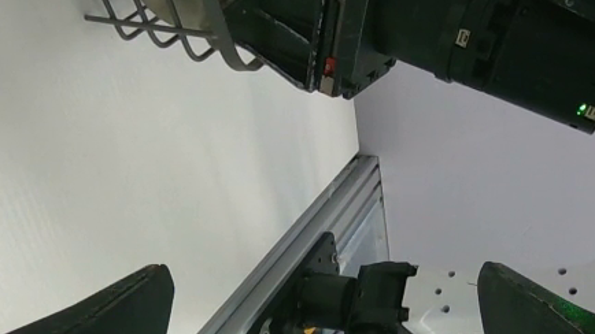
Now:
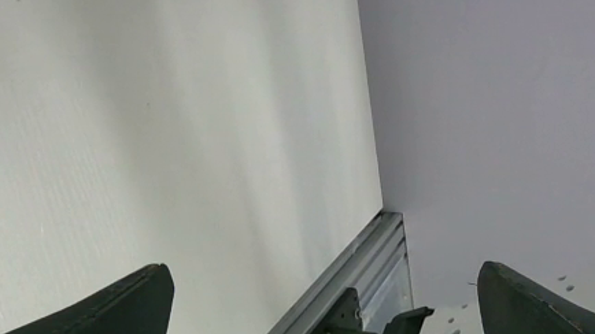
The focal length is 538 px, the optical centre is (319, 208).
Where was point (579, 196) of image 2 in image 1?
[555, 139]
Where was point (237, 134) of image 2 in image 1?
[209, 73]
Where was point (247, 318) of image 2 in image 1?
[224, 265]
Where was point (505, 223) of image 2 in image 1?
[481, 167]
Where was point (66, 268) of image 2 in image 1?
[31, 217]
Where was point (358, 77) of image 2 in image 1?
hidden
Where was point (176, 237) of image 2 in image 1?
[147, 182]
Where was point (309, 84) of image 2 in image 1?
hidden
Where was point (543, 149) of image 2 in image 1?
hidden
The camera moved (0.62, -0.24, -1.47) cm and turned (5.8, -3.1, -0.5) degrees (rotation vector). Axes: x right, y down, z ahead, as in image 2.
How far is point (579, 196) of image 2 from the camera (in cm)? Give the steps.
Same point in image 1: (555, 139)
Lens distortion: small
Without the rotation = (555, 139) rotated by (-5.8, 3.1, 0.5) degrees = (589, 195)
Parallax in x = 589 - 579 = 10 px
Pixels from centre = 589 - 319 = 270 px
Depth = (focal length * move right - pixels from centre * move ahead) / parallax = (538 * 0.62 - 270 * (-1.47)) / 10 = (333.56 - (-396.9)) / 10 = 730.46 / 10 = 73.0 cm
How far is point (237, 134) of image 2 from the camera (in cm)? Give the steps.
Same point in image 1: (209, 73)
Lens distortion: small
Without the rotation = (209, 73) rotated by (-5.8, 3.1, 0.5) degrees = (242, 130)
Parallax in x = 242 - 237 = 5 px, too small to triangulate
Depth: about 48.0 cm
